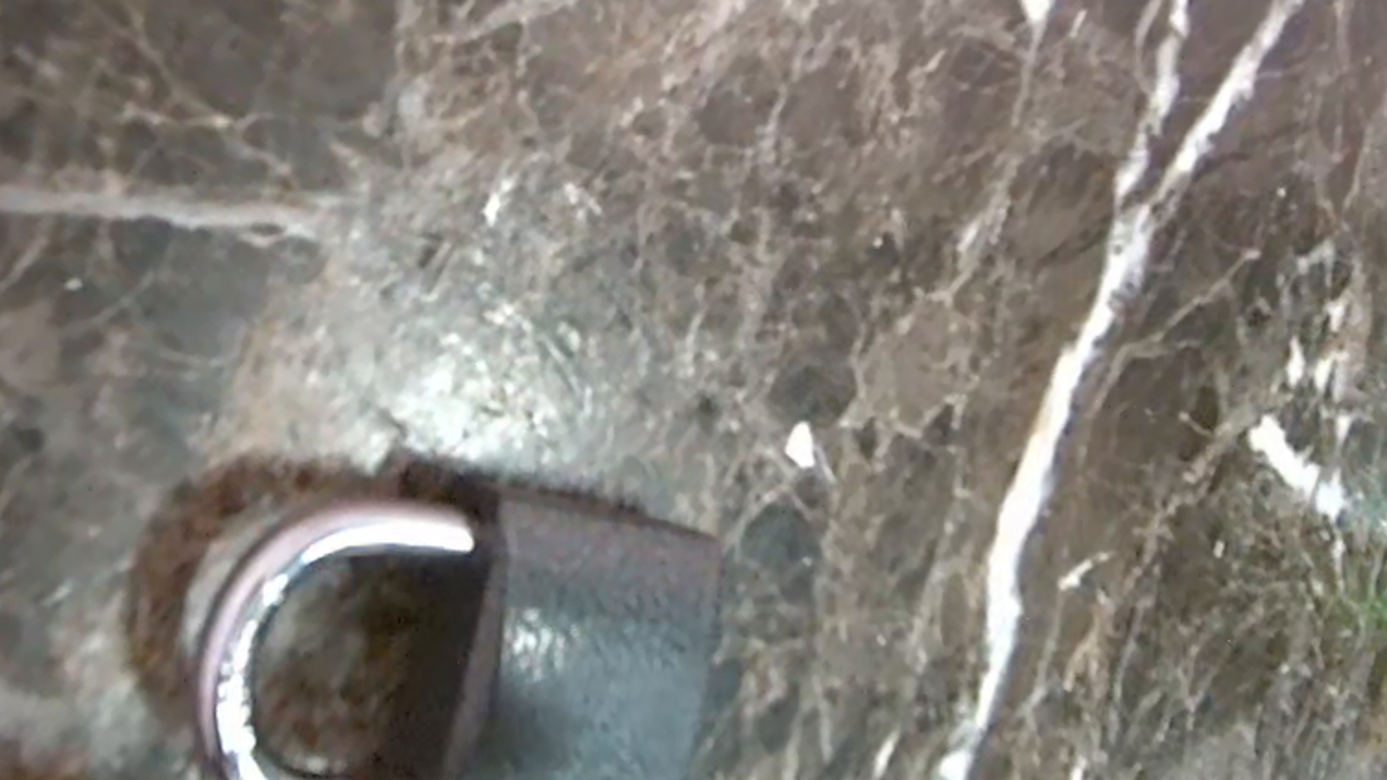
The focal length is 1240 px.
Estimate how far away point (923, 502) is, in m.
0.16
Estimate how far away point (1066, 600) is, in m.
0.18
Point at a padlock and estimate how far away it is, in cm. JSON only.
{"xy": [565, 720], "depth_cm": 11.2}
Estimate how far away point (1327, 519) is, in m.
0.22
